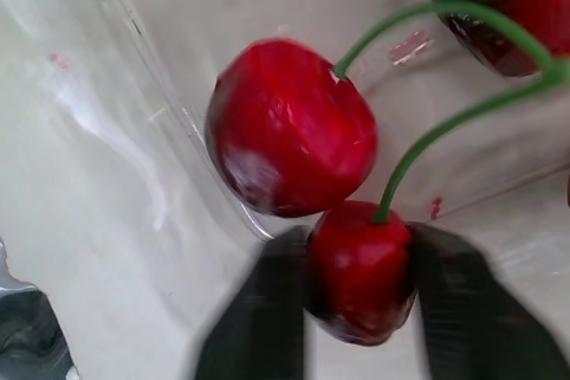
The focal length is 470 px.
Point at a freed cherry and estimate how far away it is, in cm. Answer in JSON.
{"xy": [290, 129], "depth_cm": 7.4}
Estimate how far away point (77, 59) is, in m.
0.10
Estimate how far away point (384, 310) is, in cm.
8.8
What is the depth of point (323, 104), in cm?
7.6
